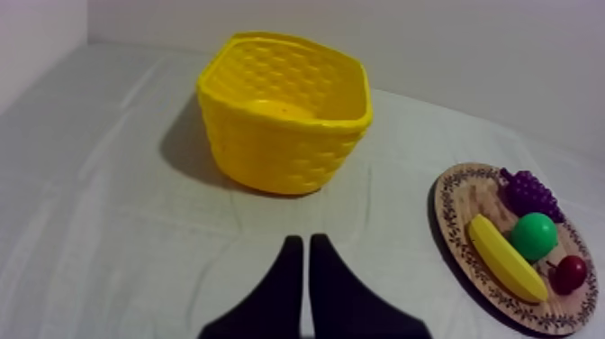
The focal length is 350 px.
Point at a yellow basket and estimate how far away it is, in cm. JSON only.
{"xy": [284, 91], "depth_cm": 54.5}
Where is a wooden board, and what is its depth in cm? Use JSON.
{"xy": [467, 192], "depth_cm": 49.2}
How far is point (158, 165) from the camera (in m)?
0.40
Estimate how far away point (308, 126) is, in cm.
32.3
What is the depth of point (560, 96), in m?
0.70
